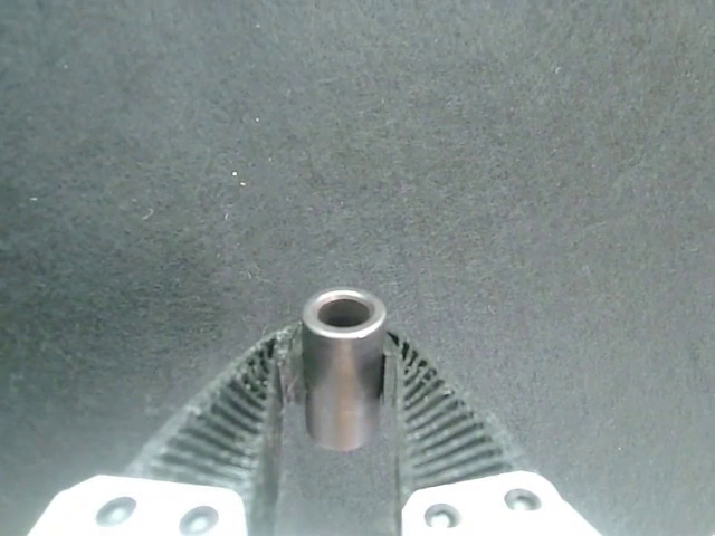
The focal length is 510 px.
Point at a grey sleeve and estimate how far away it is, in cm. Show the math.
Location: (343, 385)
Edges: (344, 289), (344, 451)
Span in the image = 451 - 289 = 162 px
Actual span ≈ 4.0 cm
Depth = focal length · actual span / span in the image = 510 · 4.0 / 162 = 12.6 cm
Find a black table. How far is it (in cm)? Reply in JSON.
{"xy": [503, 145], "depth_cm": 21.1}
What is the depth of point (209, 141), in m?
0.170
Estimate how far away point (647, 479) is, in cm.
23.4
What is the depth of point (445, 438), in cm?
9.2
